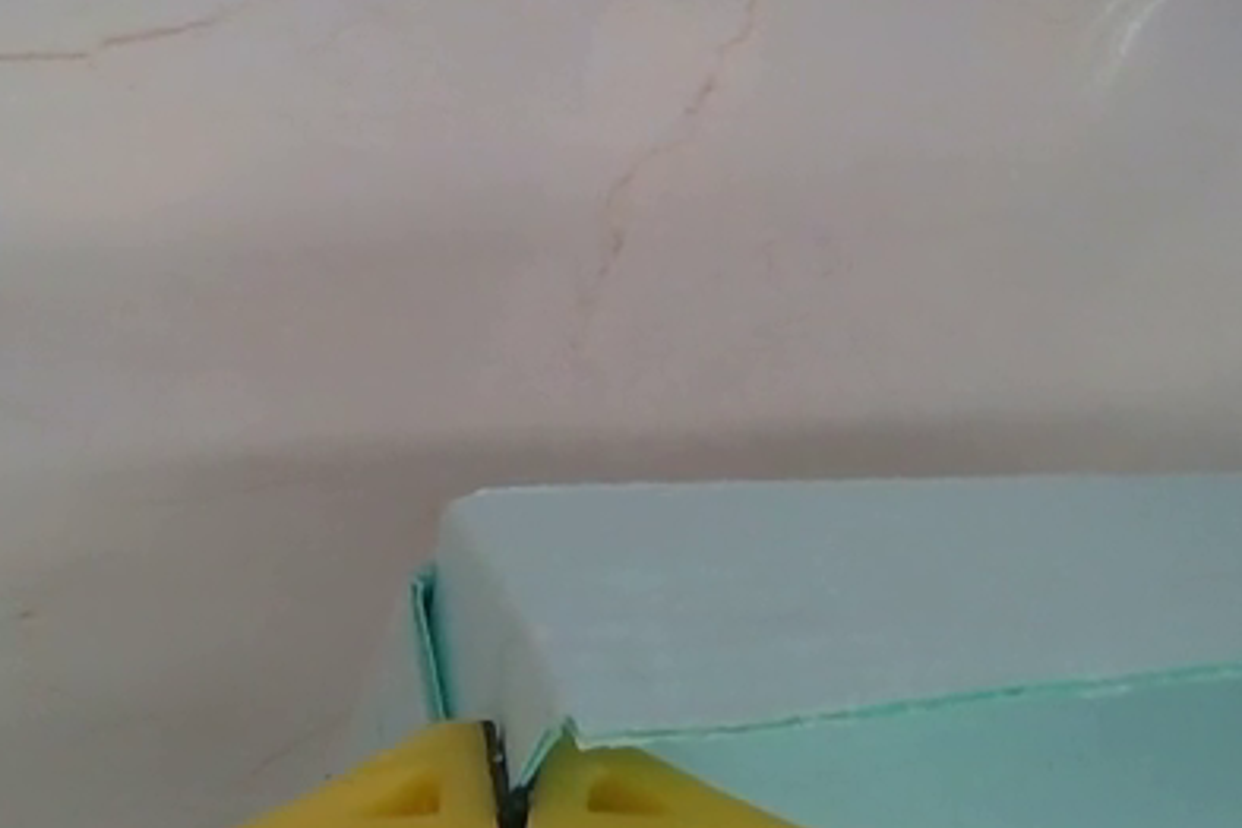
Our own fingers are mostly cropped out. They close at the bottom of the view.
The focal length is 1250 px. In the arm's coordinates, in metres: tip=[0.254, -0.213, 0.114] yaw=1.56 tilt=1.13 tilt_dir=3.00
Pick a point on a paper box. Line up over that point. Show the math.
Paper box: at (968, 611)
Where the gripper would land: (518, 805)
Offset right in the image ~ 0.040 m
Offset up in the image ~ 0.017 m
Image right, in the arm's axes = (cos(yaw), sin(yaw)) = (cos(1.56), sin(1.56)) = (0.011, 1.000)
Image up, in the arm's axes = (-sin(yaw), cos(yaw)) = (-1.000, 0.011)
Move = offset right * image right + offset up * image up = 0.040 * (0.011, 1.000) + 0.017 * (-1.000, 0.011) = (-0.017, 0.040) m
Target = tip + move = (0.254, -0.213) + (-0.017, 0.040) = (0.237, -0.173) m
Length of the move = sqrt((-0.017)**2 + 0.040**2) = 0.043 m
Already lined up (within 0.02 m)? 0.043 >= 0.02, so no
